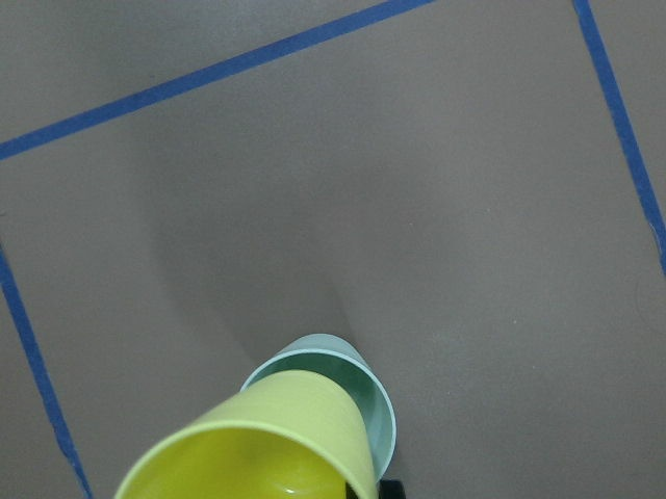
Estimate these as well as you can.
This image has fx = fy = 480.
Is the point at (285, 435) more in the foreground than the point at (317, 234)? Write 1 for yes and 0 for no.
1

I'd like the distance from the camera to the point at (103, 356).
0.309 m

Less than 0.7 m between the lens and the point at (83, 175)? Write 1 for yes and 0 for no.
1

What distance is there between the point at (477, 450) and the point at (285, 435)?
0.221 m

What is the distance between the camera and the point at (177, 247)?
0.306 m

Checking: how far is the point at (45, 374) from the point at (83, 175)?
0.132 m

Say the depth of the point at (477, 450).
0.308 m

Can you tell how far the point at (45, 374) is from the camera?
0.310 m

